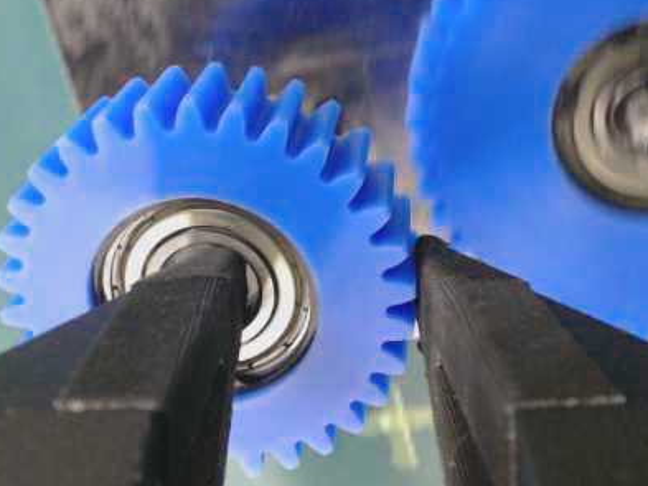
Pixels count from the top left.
Distance from camera: which is greater, the spot at 164,356 or the spot at 0,135? -> The spot at 0,135.
Distance from camera: which is greater, the spot at 211,480 or the spot at 617,397? -> The spot at 211,480.
Distance from camera: which is greater, the spot at 241,274 or the spot at 563,442? -> The spot at 241,274.
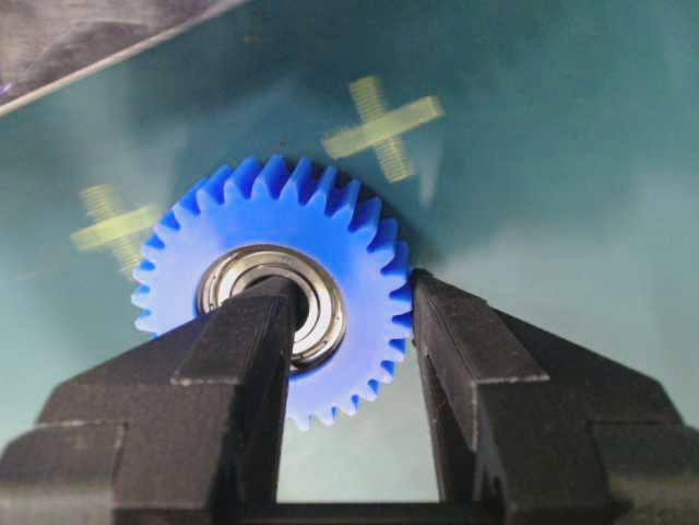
Distance from camera: which is greater, the spot at 43,78 or the spot at 87,198? -> The spot at 87,198.
Distance from camera: which is greater, the spot at 367,112 or the spot at 386,395? -> The spot at 386,395.
Distance from camera: which is greater, the spot at 206,501 or the spot at 410,96? -> The spot at 410,96.
